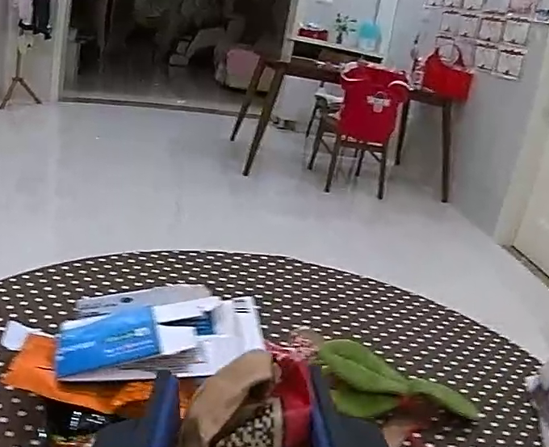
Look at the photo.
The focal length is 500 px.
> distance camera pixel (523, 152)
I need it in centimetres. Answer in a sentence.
It's 273.0cm away.
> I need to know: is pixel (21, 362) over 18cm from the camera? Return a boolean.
True
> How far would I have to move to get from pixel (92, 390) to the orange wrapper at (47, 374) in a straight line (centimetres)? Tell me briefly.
Somewhere around 2.9cm.
